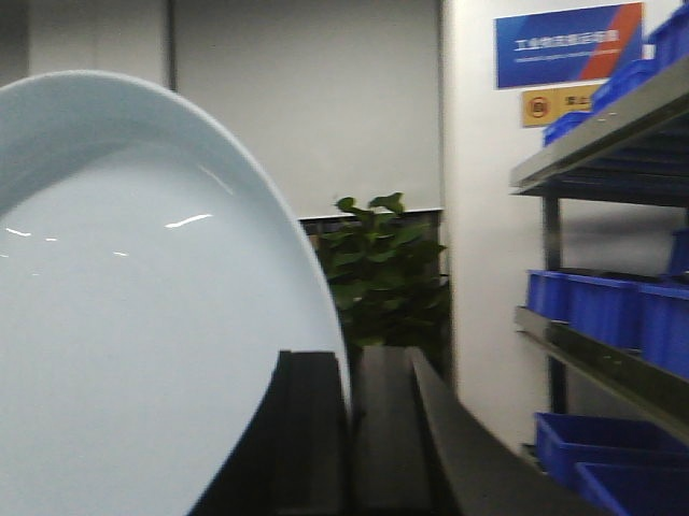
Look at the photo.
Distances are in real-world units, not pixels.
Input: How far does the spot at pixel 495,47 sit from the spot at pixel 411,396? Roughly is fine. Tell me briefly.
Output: My estimate is 2.5 m.
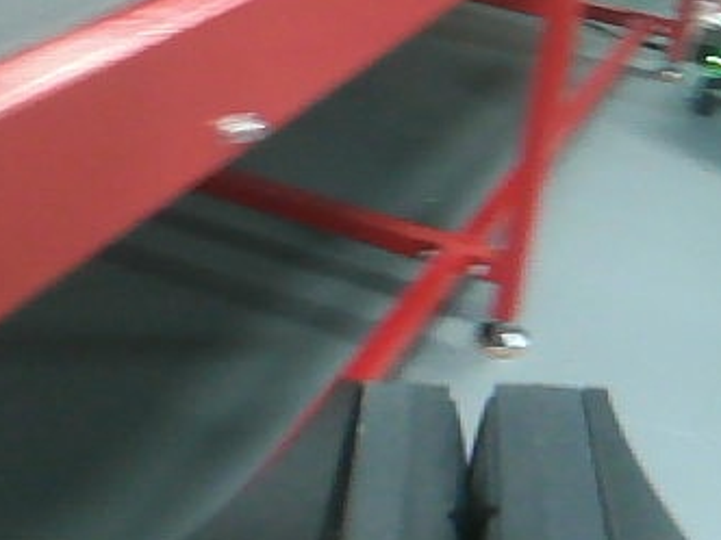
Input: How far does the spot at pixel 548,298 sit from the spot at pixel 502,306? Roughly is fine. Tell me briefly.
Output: My estimate is 0.2 m.
